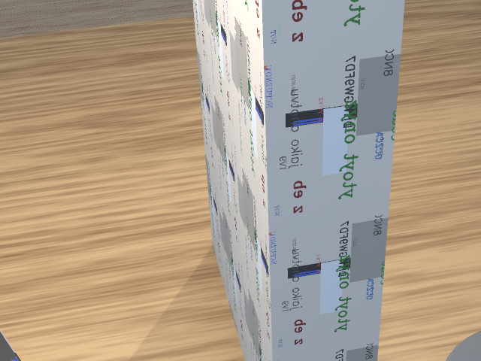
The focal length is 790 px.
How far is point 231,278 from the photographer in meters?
0.502

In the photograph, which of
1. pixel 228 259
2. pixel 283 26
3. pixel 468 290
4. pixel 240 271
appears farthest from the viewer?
pixel 468 290

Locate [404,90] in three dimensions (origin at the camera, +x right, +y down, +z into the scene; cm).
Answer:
(16.2, -8.9, 77.9)

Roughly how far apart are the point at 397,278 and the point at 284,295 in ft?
0.699

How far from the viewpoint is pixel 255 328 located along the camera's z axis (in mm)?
424

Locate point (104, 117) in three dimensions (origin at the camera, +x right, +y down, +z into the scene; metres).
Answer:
(-0.131, -0.060, 0.760)

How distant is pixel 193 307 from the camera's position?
1.758 ft

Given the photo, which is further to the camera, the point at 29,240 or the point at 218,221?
the point at 29,240

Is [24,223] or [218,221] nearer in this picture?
[218,221]

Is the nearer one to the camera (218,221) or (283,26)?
(283,26)

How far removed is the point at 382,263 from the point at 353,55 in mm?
107

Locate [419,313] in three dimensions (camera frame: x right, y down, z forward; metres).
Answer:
(0.118, 0.088, 0.521)

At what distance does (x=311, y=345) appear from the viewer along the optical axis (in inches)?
14.94

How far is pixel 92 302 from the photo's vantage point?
1.785ft

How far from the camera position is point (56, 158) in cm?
70.3

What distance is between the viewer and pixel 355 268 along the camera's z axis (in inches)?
14.09

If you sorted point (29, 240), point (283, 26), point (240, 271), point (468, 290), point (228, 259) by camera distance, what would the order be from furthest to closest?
point (29, 240), point (468, 290), point (228, 259), point (240, 271), point (283, 26)

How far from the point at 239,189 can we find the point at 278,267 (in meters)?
0.068

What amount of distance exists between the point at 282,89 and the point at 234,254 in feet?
0.599

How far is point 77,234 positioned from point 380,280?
309 millimetres

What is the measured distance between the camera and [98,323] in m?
0.527

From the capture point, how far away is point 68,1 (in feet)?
10.005
